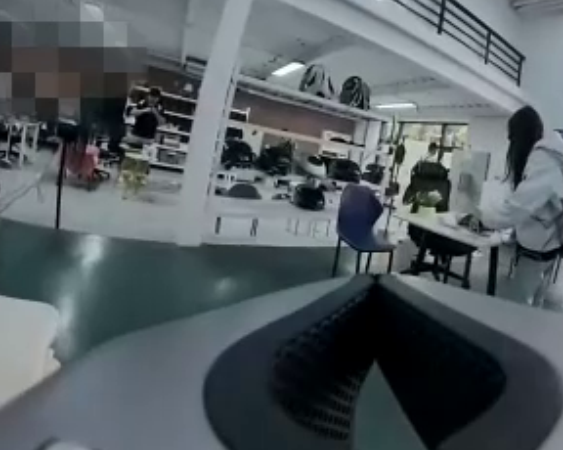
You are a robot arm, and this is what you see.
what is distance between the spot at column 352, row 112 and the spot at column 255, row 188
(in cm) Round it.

About 139 centimeters

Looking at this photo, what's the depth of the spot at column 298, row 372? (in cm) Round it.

About 8 centimeters

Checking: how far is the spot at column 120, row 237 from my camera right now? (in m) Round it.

About 2.72 meters

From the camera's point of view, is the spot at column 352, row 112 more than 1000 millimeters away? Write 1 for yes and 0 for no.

1

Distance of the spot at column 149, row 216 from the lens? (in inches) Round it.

About 140 inches

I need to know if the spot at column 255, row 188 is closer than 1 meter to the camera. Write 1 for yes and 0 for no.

0

